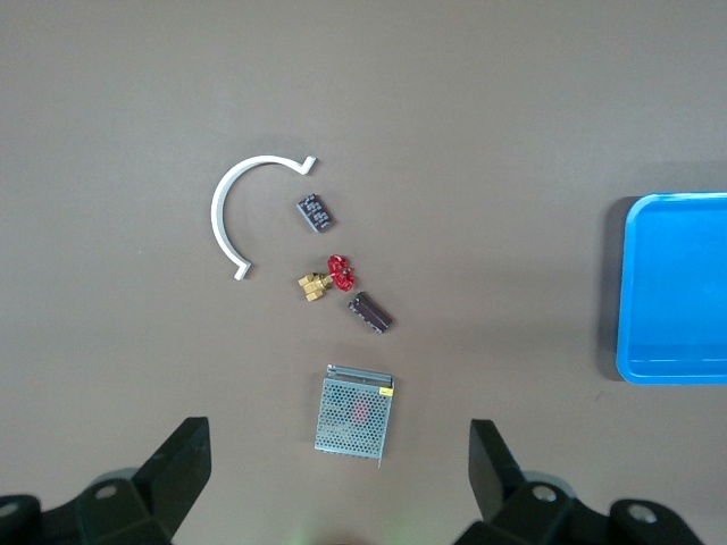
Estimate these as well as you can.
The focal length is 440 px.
Is the spot at [559, 489] less than 5 centimeters from the camera? Return JSON. Answer: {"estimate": false}
Between the spot at [364, 438] and the spot at [260, 529], what's the distance, in centimetres? Return JSON. Answer: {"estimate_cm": 24.8}
What's the 3D distance the spot at [559, 489] to the spot at [64, 420], in centimetres? Return JSON. Answer: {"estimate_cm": 79.6}
Along the viewing direction, how far away is the spot at [324, 159], in centimetres? Return JSON. Answer: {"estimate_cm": 61.0}
Please determine how far apart the spot at [102, 368] and the spot at [257, 66] are. (Unit: centimetres) Return JSON. Answer: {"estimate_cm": 50.2}
Estimate depth: the spot at [364, 438]. (Unit: centimetres) Return JSON. Answer: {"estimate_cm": 63.2}
